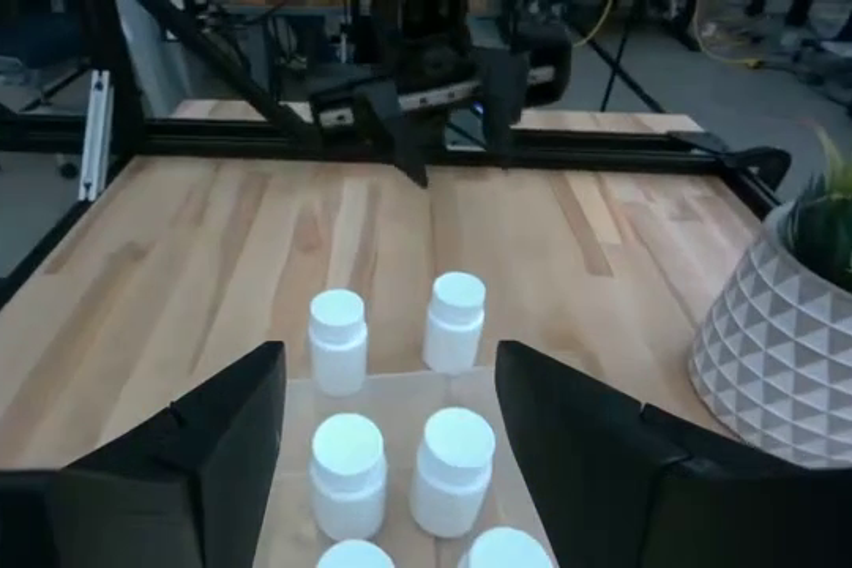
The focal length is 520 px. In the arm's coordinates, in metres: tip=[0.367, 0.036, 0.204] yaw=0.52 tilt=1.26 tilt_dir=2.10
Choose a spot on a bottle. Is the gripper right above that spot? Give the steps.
Bottle: at (453, 474)
Spot straight below the gripper: below the image
Gap right in the image ≈ 0.031 m
Gap up in the image ≈ 0.065 m
Image right, in the arm's axes = (cos(yaw), sin(yaw)) = (cos(0.52), sin(0.52)) = (0.868, 0.497)
Image up, in the arm's axes = (-sin(yaw), cos(yaw)) = (-0.497, 0.868)
Move = gap right × image right + gap up × image up = 0.031 × (0.868, 0.497) + 0.065 × (-0.497, 0.868) = (-0.005, 0.072) m
Target = tip + move = (0.367, 0.036) + (-0.005, 0.072) = (0.362, 0.108) m
Length of the move = √((-0.005)² + 0.072²) = 0.072 m
Lined up (within 0.02 m)? 0.072 ≥ 0.02, so no
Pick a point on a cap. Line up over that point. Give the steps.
Cap: at (459, 439)
Spot straight below the gripper: below the image
Gap right in the image ≈ 0.036 m
Gap up in the image ≈ 0.079 m
Image right, in the arm's axes = (cos(yaw), sin(yaw)) = (cos(0.52), sin(0.52)) = (0.868, 0.497)
Image up, in the arm's axes = (-sin(yaw), cos(yaw)) = (-0.497, 0.868)
Move = gap right × image right + gap up × image up = 0.036 × (0.868, 0.497) + 0.079 × (-0.497, 0.868) = (-0.008, 0.086) m
Target = tip + move = (0.367, 0.036) + (-0.008, 0.086) = (0.359, 0.122) m
Length of the move = √((-0.008)² + 0.086²) = 0.086 m
Lined up already (within 0.02 m)? 0.086 ≥ 0.02, so no
